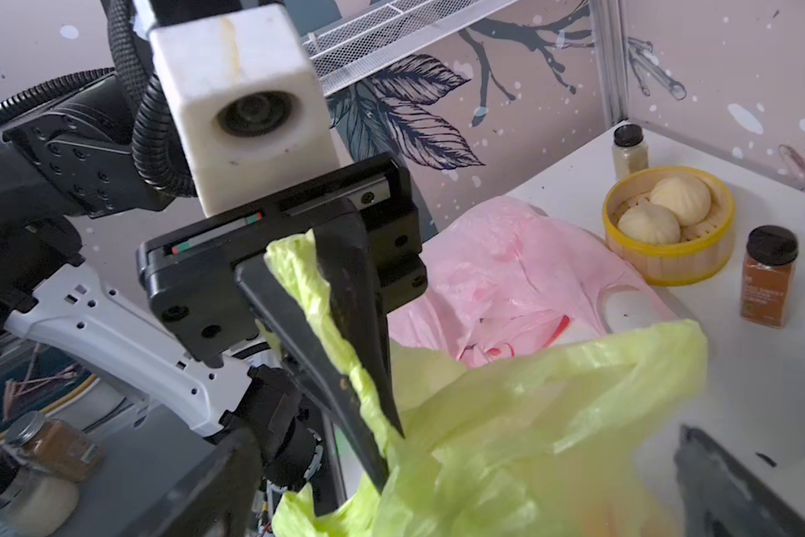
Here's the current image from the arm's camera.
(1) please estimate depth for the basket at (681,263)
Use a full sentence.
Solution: Along the camera's viewing axis, the basket at (681,263) is 0.527 m out.
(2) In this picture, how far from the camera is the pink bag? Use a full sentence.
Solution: In this image, the depth of the pink bag is roughly 0.637 m.
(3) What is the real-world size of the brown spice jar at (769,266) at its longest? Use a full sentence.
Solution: In real life, the brown spice jar at (769,266) is about 0.109 m long.
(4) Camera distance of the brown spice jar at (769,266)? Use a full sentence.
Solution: From the look of it, the brown spice jar at (769,266) is 0.428 m from the camera.
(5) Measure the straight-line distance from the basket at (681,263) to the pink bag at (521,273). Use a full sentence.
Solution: As the crow flies, the basket at (681,263) to the pink bag at (521,273) is 0.215 m.
